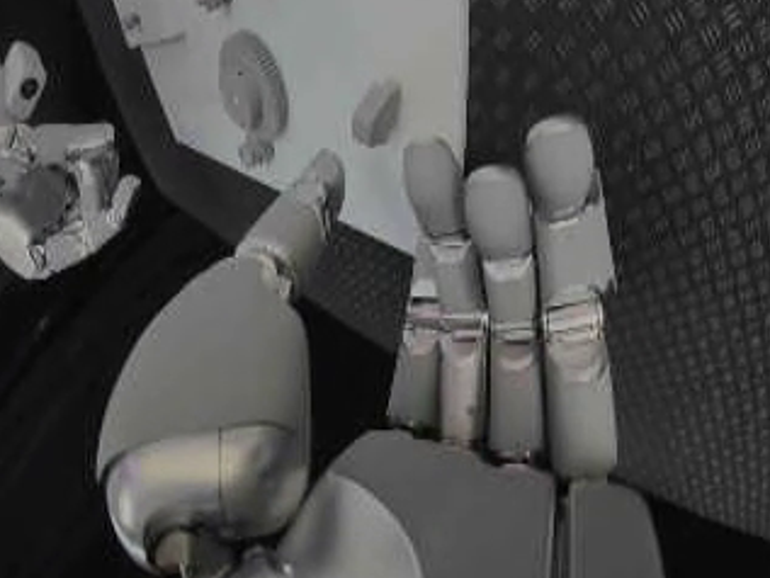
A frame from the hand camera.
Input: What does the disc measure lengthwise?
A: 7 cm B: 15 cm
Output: A
